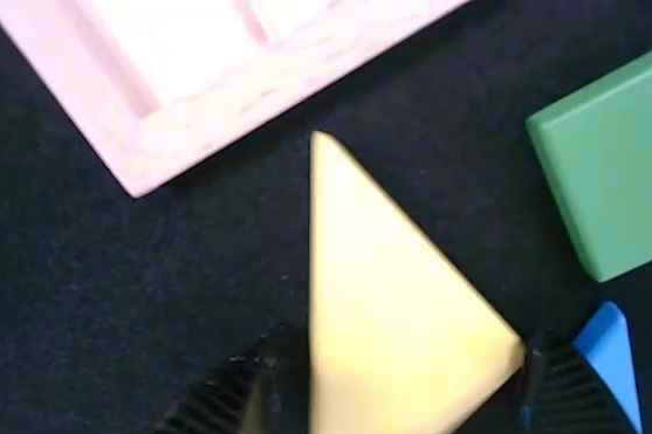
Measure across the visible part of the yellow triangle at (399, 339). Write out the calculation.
True span ~ 4.5 cm
Edge pixels: (310, 339), (520, 341)
Apparent span = sqrt((520 - 310)**2 + (341 - 339)**2) = 210 px
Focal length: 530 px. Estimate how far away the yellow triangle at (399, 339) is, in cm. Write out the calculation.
Depth = focal length * true span / apparent span = 530 * 4.5 / 210 = 11.4 cm
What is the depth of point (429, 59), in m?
0.096
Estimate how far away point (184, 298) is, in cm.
11.4
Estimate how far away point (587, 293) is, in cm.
11.9
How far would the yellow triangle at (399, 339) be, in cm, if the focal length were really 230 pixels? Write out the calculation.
Depth = focal length * true span / apparent span = 230 * 4.5 / 210 = 4.9 cm
